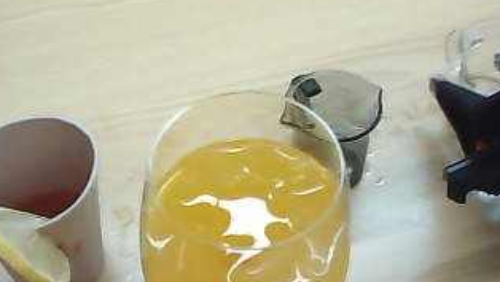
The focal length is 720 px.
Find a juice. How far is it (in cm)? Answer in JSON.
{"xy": [247, 217], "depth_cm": 25.0}
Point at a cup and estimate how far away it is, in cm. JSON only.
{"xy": [34, 163], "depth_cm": 41.1}
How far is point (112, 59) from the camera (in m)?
0.553
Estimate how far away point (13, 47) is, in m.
0.566
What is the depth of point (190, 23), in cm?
57.8
